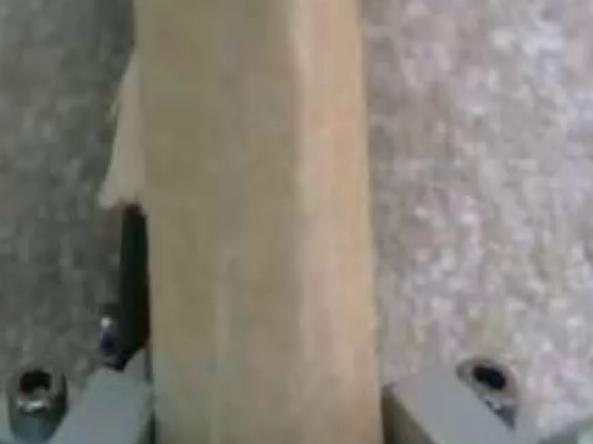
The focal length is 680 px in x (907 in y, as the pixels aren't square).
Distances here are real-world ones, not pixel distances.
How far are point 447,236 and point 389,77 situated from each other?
0.029 metres

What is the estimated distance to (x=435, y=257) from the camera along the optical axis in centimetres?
15.2

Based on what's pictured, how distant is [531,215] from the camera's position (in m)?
0.159

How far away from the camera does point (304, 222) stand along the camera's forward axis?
0.271 feet

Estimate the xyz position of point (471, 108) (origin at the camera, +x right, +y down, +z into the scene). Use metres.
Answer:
(0.036, -0.018, 0.154)

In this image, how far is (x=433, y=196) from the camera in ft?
0.497

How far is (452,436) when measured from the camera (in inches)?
3.28

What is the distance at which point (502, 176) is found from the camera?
157mm

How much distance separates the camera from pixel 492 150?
15.6cm

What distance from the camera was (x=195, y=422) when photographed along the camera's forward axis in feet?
0.272

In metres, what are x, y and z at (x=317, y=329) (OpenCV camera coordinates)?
(0.002, 0.010, 0.084)

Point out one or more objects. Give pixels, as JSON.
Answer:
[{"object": "tan paper", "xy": [252, 143]}]

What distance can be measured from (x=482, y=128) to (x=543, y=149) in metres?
0.015

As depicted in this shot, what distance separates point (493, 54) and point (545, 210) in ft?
0.092
